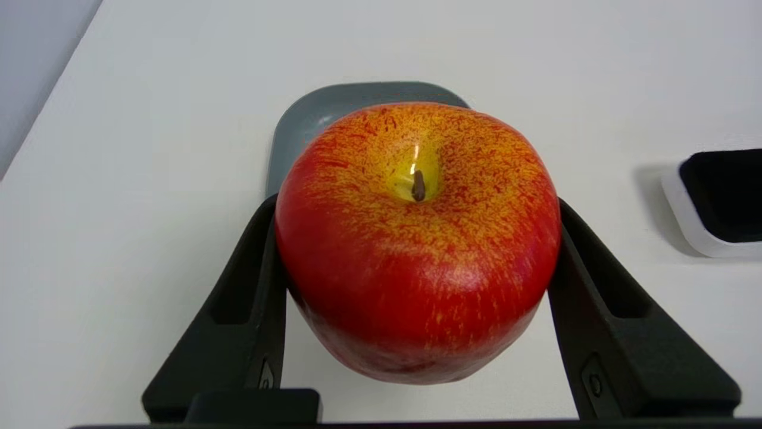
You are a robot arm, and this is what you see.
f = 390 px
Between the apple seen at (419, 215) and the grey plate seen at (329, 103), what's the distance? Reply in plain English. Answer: The distance from the apple seen at (419, 215) to the grey plate seen at (329, 103) is 21.8 cm.
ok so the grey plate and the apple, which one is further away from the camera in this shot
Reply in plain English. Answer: Of the two, the grey plate and the apple, the farther is the grey plate.
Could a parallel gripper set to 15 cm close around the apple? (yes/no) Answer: Yes.
